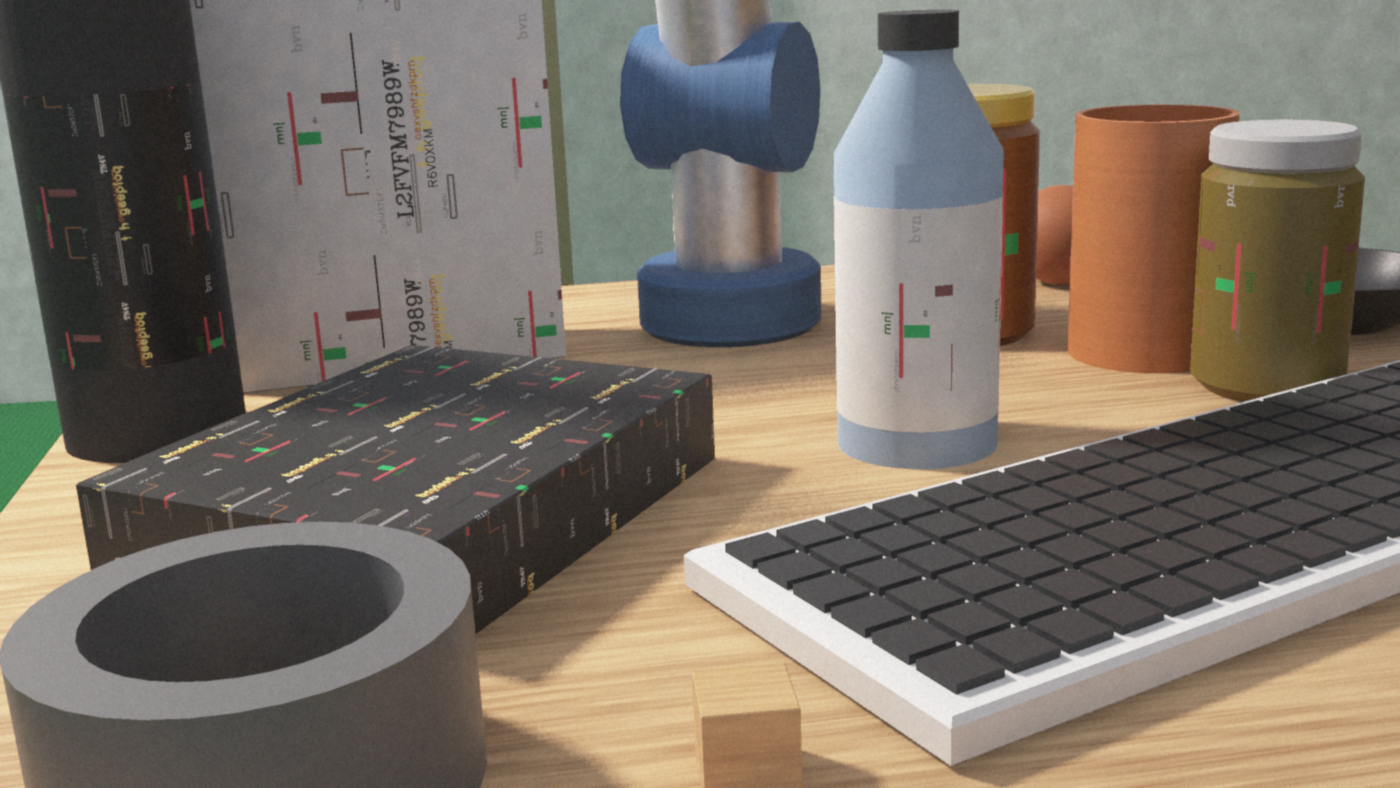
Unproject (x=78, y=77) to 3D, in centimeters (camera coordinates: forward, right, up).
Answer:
(56.5, -23.9, 12.2)

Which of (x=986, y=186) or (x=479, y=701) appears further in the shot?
(x=986, y=186)

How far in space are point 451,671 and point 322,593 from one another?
0.069m

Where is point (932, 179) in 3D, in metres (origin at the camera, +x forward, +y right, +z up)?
(0.532, 0.084, 0.078)

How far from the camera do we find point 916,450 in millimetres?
563

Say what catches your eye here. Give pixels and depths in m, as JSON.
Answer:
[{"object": "bottle", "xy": [918, 258], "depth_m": 0.541}]

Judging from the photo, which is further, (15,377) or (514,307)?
(15,377)

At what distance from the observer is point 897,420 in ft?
1.841

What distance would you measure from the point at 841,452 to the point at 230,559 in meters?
0.269

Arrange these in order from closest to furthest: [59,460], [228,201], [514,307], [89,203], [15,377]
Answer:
[89,203] < [59,460] < [228,201] < [514,307] < [15,377]

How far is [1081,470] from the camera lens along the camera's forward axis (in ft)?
1.675

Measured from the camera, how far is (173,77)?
587 mm

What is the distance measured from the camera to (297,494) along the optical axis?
463 mm

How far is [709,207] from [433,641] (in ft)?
1.449

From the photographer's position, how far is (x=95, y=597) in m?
0.363

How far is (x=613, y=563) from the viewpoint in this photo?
49.1 centimetres

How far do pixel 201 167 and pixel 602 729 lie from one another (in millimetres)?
337

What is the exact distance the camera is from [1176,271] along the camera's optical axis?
2.161ft
